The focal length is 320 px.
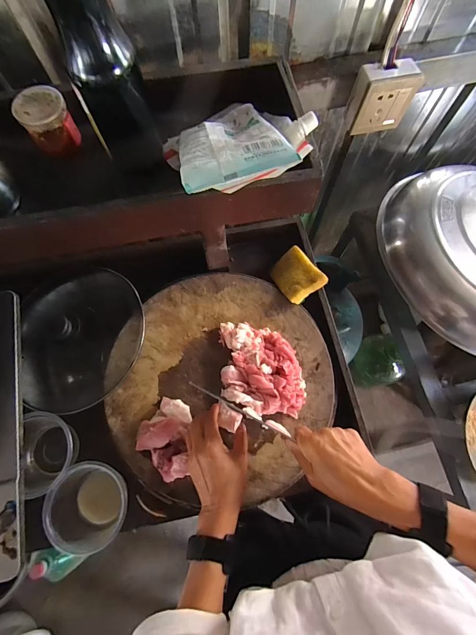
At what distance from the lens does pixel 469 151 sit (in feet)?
2.605

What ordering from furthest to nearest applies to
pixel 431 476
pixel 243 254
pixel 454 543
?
1. pixel 431 476
2. pixel 243 254
3. pixel 454 543

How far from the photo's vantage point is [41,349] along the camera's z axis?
566 mm

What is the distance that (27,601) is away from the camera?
3.381 feet

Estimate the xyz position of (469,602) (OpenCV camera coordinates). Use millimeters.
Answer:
(153, 188, 212)

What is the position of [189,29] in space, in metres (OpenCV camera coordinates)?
(-0.062, -0.370, 0.414)

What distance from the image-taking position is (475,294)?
585 mm

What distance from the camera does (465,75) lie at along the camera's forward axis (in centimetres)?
53.9

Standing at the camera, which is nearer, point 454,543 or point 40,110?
point 454,543

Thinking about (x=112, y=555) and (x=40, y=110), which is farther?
(x=112, y=555)

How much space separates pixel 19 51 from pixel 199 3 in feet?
0.738

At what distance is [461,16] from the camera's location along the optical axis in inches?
18.74

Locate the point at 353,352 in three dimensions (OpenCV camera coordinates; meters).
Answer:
(0.305, 0.092, 0.851)

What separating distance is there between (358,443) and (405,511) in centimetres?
7.8

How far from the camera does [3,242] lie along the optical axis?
0.532 m

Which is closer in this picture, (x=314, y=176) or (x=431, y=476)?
(x=314, y=176)

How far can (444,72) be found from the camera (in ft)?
1.721

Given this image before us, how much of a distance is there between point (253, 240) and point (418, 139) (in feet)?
1.512

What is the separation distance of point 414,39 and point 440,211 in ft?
0.943

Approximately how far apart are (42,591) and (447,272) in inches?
59.11

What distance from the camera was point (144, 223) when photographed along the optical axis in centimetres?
38.4

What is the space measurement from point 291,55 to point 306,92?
2.13 inches

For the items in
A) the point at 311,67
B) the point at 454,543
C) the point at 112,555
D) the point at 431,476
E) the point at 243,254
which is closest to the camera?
the point at 454,543
